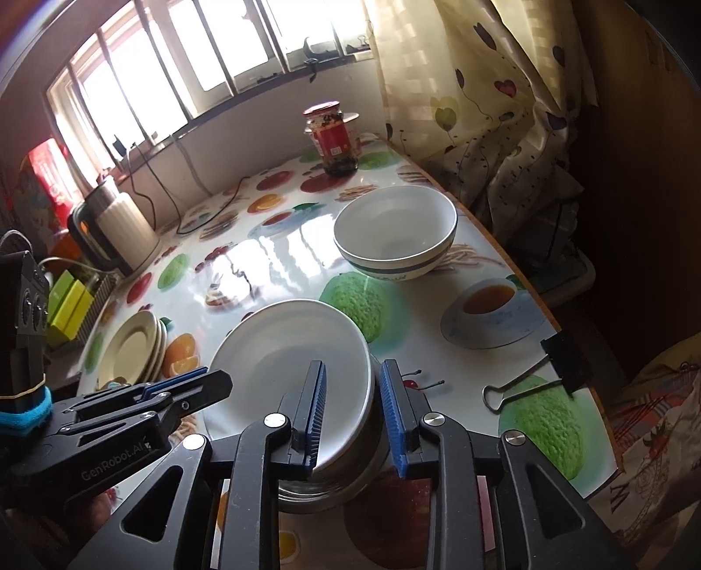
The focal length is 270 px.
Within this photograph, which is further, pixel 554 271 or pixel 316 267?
pixel 554 271

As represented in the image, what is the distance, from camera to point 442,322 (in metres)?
0.218

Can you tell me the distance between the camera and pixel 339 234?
24.1 centimetres

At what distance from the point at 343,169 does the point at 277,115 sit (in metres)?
0.294

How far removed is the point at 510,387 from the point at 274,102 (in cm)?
71.3

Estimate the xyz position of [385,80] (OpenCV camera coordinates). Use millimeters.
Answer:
(76, -471, 440)

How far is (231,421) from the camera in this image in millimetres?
149

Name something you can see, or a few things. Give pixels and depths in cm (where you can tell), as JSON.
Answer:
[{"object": "white shallow ceramic bowl", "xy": [288, 363], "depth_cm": 16.8}, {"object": "grey metal bowl", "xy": [332, 478]}]

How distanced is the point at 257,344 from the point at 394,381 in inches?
4.16

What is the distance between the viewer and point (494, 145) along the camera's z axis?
1.409 feet

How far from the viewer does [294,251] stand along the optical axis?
13.37 inches

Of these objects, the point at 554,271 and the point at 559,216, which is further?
the point at 554,271

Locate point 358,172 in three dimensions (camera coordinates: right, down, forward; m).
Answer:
(0.015, -0.225, 0.448)

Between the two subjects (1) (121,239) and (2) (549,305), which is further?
(2) (549,305)

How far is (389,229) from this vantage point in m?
0.265

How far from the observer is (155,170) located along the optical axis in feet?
1.800

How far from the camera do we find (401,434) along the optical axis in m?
0.072

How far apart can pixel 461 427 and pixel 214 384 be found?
0.139 metres
